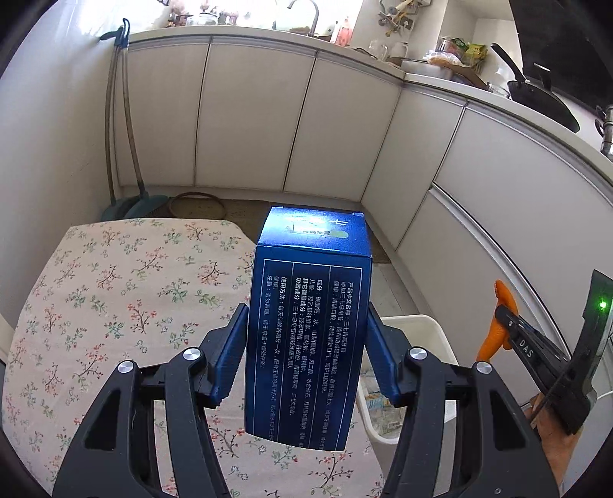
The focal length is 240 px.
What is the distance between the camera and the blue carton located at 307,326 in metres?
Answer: 0.103 m
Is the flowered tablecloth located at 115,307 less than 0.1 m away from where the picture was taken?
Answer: No
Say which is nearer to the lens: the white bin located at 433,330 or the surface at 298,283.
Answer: The surface at 298,283
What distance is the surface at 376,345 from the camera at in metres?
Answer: 0.091 m
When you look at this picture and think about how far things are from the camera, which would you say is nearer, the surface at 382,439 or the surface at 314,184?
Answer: The surface at 382,439
